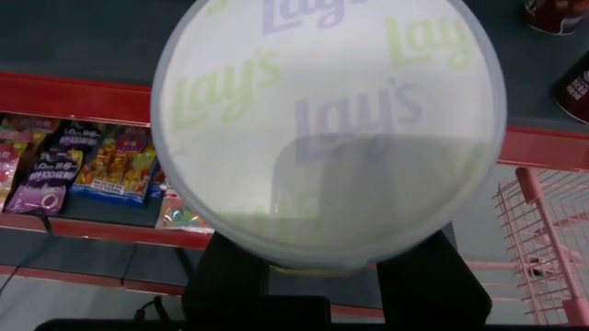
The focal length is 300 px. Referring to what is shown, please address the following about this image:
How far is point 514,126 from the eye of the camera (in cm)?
27.8

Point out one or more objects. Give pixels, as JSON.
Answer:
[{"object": "pale-lidded chip can", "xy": [327, 119]}, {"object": "pink cart", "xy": [553, 244]}]

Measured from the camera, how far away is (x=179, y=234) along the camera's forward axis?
644 millimetres

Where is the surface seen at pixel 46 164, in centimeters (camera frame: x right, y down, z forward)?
(-56.8, -0.4, 69.7)

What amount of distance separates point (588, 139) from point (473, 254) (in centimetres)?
106.8

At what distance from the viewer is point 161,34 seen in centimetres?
32.2

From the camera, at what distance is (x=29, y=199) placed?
0.649m

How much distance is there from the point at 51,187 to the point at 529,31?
89.8cm

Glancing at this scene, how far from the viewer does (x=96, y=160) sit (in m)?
0.685

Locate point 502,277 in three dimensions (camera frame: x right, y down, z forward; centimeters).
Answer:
(79.3, 41.9, 112.8)

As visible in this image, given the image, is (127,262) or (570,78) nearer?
(570,78)

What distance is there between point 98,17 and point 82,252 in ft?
3.083

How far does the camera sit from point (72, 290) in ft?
3.382

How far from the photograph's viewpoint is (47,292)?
40.20 inches

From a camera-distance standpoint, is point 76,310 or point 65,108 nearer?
point 65,108

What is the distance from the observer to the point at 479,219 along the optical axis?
125.4cm

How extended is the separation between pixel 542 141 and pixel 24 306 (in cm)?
141.8

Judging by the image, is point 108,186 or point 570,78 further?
point 108,186
